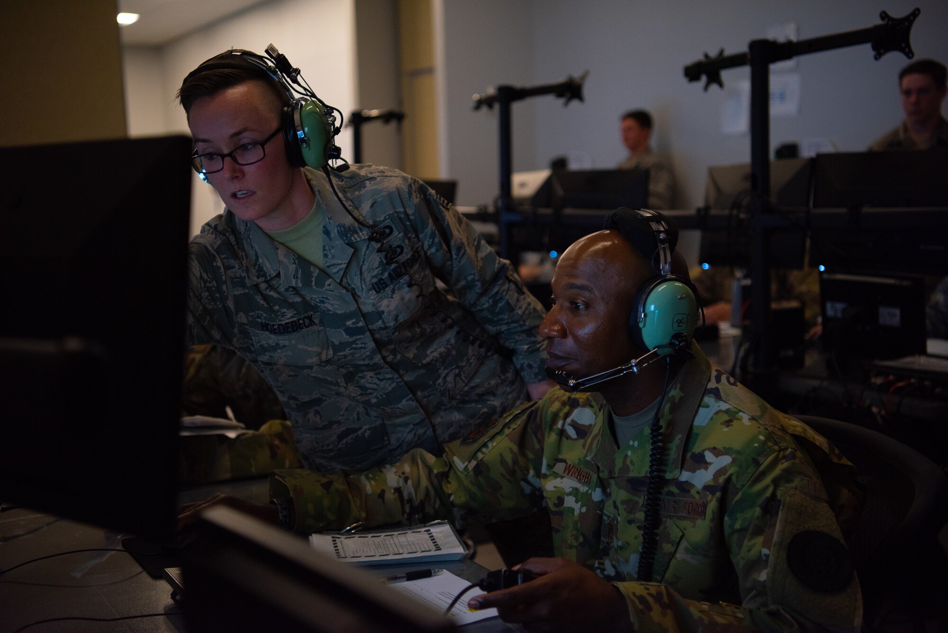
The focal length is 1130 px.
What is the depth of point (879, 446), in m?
1.612
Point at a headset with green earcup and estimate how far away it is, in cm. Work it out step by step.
Location: (296, 114)
Endpoints: (236, 49), (338, 157)
Size in the image = sqrt((338 - 236)^2 + (157 - 49)^2) = 149 px
Real size ≈ 23.4 cm
Distance from the camera = focal length * real size / size in the image = 1130 * 23.4 / 149 = 177.5 cm
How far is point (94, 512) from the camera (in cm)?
116.6
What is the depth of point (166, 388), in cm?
114.0
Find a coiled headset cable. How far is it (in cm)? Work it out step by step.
Location: (654, 489)
Endpoints: (644, 582), (669, 354)
Size in the image = sqrt((669 - 644)^2 + (582 - 354)^2) = 229 px
Real size ≈ 30.7 cm
Distance from the camera = focal length * real size / size in the image = 1130 * 30.7 / 229 = 151.5 cm
